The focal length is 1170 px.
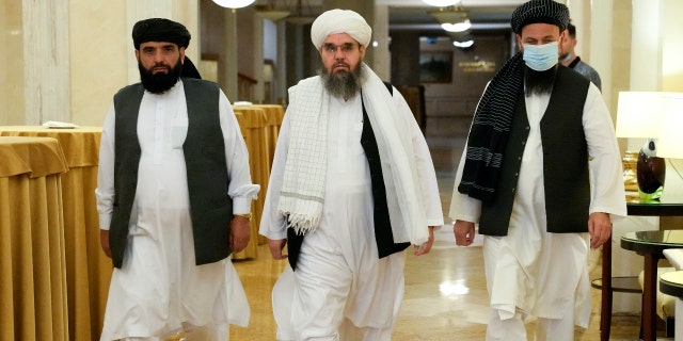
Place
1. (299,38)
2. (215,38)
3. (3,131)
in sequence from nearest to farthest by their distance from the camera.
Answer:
(3,131) < (215,38) < (299,38)

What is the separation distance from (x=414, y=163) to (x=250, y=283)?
363cm

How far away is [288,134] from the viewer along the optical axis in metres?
4.72

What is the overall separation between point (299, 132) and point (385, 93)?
1.30 ft

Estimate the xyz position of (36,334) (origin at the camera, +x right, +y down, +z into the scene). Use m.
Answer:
(-1.23, 0.66, 4.71)

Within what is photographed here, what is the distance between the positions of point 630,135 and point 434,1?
43.2 ft

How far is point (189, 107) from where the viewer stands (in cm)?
490

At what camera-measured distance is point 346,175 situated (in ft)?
15.1

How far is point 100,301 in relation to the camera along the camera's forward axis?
5770mm

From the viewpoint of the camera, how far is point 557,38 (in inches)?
190

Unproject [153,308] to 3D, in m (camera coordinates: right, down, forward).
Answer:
(-0.77, 0.57, 4.77)

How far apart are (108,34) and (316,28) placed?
16.2 ft

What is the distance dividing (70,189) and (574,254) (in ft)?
7.84

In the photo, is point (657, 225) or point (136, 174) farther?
point (657, 225)

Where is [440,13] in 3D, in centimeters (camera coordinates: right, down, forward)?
(195, -311, 2306)

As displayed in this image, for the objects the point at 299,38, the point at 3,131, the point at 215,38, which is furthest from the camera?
the point at 299,38

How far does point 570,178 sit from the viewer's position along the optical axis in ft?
15.6

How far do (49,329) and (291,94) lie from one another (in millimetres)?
1364

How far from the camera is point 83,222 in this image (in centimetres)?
560

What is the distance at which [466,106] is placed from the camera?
49.2 meters

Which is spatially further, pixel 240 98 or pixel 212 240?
pixel 240 98

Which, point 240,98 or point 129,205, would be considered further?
point 240,98

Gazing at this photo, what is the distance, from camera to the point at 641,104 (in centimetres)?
672
